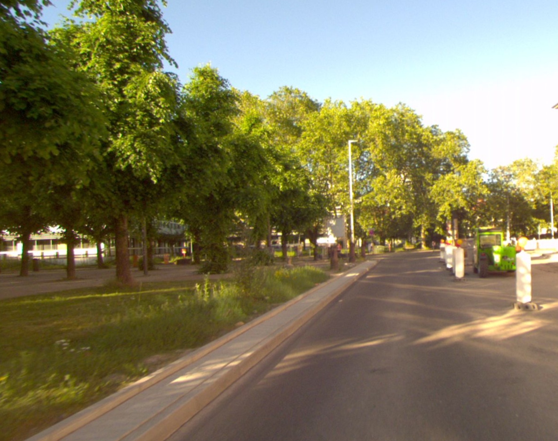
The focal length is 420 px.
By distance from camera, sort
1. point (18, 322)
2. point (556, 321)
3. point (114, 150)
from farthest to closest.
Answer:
point (114, 150), point (18, 322), point (556, 321)

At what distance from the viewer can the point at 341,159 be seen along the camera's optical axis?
4733cm

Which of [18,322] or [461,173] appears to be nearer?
[18,322]

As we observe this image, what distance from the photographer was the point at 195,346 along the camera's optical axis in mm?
6663

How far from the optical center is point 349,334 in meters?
7.50

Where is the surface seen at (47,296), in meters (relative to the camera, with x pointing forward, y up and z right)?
(16.49, -2.52, -6.95)

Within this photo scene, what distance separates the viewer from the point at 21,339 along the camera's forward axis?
8655mm

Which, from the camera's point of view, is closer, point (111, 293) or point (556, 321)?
point (556, 321)

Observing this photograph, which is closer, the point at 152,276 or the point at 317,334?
the point at 317,334

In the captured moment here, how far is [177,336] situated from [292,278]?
7768 mm

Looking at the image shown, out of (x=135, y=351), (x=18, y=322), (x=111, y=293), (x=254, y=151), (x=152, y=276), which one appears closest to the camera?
(x=135, y=351)

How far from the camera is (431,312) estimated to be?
29.2 feet

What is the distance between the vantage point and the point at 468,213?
53846 mm

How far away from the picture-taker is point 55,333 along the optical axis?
883 centimetres

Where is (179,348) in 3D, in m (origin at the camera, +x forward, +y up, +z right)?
(6.41, -1.76, -1.24)

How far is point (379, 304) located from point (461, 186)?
125 ft

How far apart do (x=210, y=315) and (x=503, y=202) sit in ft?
168

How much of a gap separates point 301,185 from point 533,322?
93.5 ft

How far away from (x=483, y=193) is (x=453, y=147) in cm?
669

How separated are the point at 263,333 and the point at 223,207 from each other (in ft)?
51.5

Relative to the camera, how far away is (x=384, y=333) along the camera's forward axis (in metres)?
7.33

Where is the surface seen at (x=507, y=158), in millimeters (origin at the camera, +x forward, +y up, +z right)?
(52418, 8817, 31054)

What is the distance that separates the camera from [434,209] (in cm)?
5351
